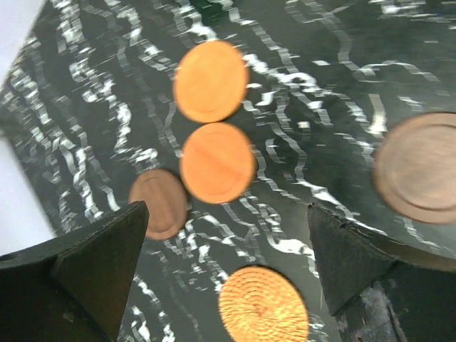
The forward offset of the orange-brown coaster at pixel (211, 81) from the gripper's fingertips along the gripper's axis is 195 mm.
The Euclidean distance from the gripper fingertips to the dark brown coaster at pixel (157, 187) is 216 mm.
For alignment with the orange-brown coaster at pixel (211, 81), the direction of travel is left.
